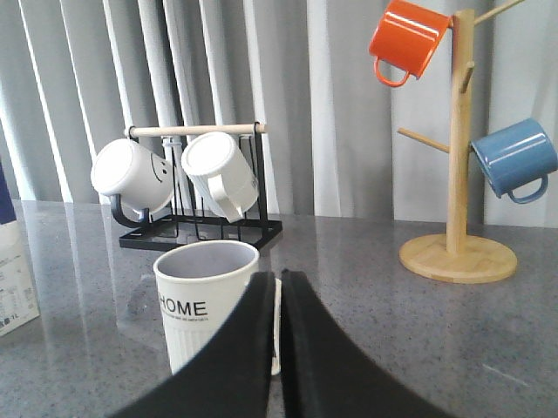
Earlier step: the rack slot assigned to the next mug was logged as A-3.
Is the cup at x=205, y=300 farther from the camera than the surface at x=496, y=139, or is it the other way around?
The surface at x=496, y=139
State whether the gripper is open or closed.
The dark jaws at the bottom edge look closed or nearly closed, with only a narrow gap between their tips.
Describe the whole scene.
A white mug marked HOME stands on a dark grey surface in front of dark gripper jaws. Behind it, two white mugs sit on a black rack with a wooden bar on top, and an orange mug and a blue mug hang from a wooden stand on the right. A pale curtain covers the background.
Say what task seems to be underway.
The robot seems to be handling mugs, likely picking up the white one in front to hang it on a rack.
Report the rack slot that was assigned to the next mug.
Slot A-3
